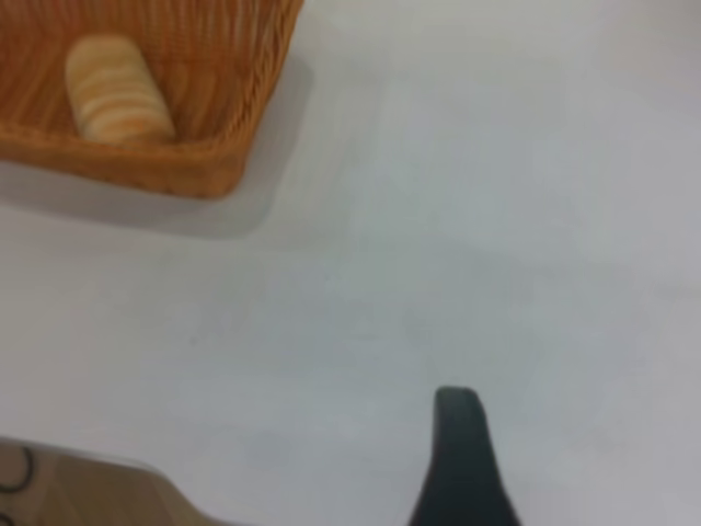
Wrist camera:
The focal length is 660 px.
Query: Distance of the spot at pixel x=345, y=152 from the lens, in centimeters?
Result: 55.8 cm
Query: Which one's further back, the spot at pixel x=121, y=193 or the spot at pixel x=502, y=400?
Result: the spot at pixel x=121, y=193
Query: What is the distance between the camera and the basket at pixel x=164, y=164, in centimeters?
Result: 46.2 cm
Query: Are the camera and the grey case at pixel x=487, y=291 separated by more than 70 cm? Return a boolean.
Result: not in frame
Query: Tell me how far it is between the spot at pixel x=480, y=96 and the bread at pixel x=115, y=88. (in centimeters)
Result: 30.6 cm
